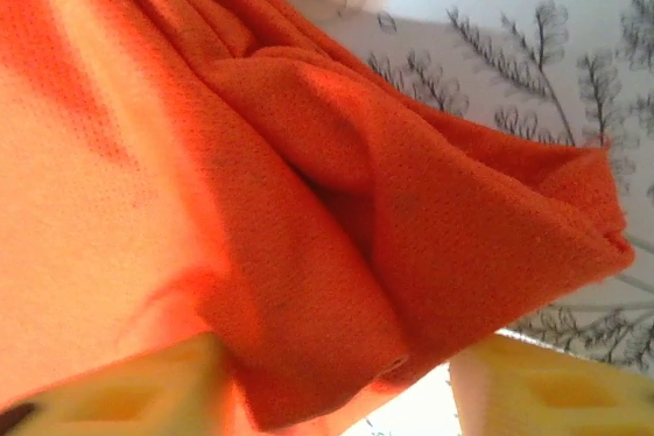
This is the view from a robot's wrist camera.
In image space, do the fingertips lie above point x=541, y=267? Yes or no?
no
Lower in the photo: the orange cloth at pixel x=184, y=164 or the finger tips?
the finger tips
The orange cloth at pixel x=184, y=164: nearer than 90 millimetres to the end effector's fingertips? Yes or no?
yes
